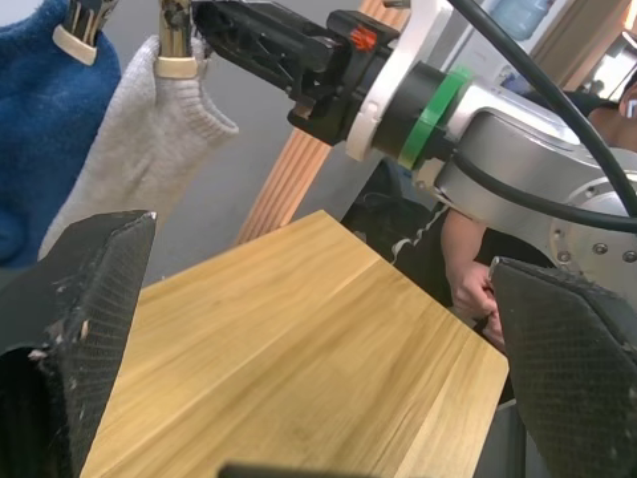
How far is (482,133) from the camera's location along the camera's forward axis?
0.234 metres

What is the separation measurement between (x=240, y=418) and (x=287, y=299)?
15.2 cm

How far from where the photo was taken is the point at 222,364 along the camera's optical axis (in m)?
0.430

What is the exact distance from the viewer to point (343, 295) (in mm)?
560

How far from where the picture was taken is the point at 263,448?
381 mm

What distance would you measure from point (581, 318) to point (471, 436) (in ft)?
1.398

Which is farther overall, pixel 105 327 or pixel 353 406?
pixel 353 406

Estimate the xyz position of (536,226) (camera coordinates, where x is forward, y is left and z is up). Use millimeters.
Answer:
(246, -98, 5)

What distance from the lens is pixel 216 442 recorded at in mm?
370

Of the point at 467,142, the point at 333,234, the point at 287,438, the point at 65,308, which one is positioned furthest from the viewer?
the point at 333,234

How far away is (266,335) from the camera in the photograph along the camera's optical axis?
47.6 cm

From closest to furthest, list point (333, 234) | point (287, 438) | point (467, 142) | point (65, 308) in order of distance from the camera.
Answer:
point (65, 308) < point (467, 142) < point (287, 438) < point (333, 234)

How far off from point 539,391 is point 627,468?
2.1 centimetres

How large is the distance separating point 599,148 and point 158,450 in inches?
12.17

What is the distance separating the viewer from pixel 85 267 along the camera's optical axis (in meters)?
0.071

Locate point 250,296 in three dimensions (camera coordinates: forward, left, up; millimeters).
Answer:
(511, 68, -57)

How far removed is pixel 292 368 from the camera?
455mm

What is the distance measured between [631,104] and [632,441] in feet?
3.130

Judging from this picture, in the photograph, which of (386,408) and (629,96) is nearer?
(386,408)

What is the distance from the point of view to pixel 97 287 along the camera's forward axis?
0.070m

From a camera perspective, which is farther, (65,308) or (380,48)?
(380,48)

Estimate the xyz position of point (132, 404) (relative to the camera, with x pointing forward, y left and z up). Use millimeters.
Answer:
(366, 132, -116)

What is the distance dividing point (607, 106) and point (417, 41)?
2.662ft
